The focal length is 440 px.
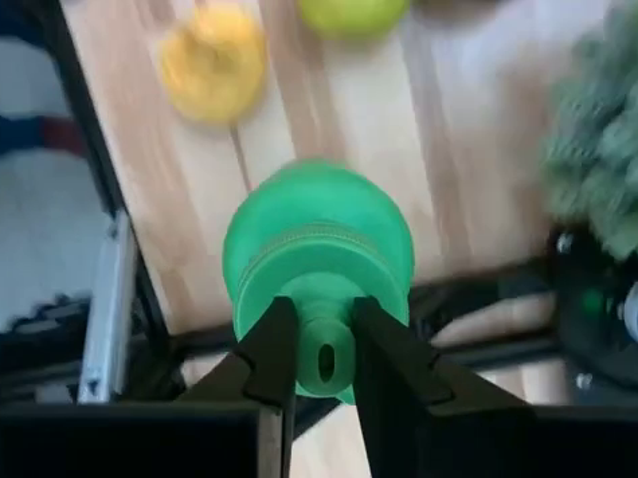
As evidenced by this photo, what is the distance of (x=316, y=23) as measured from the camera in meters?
0.268

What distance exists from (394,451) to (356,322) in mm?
27

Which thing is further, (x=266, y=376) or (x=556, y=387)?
(x=556, y=387)

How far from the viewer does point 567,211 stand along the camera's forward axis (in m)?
0.265

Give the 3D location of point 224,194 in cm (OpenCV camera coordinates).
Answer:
(-7.3, -3.5, 33.2)

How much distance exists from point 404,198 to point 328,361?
0.246 m

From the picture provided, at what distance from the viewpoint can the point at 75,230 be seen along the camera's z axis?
1.181m

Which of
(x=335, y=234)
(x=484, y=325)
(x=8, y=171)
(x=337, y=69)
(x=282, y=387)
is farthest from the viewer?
(x=8, y=171)

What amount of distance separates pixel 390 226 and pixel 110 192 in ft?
0.870

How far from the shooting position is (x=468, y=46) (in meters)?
0.303

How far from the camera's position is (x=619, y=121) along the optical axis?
0.226 metres

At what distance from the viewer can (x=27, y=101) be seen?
111.6cm

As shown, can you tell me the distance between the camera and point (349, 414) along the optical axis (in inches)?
14.38

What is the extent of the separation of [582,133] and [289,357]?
0.764 feet

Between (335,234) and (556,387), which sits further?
(556,387)

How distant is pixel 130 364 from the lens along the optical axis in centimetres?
31.2

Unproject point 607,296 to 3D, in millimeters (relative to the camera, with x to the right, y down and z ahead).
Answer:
(183, 36, 292)

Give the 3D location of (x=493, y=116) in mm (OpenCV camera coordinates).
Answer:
(120, -85, 312)

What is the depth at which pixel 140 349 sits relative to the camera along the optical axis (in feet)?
1.100

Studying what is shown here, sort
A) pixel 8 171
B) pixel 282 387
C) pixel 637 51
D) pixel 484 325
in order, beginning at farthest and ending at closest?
pixel 8 171 → pixel 484 325 → pixel 637 51 → pixel 282 387

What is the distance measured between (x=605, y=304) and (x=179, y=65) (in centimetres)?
30.9

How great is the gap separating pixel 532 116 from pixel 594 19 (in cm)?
6.7

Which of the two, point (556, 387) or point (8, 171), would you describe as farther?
point (8, 171)
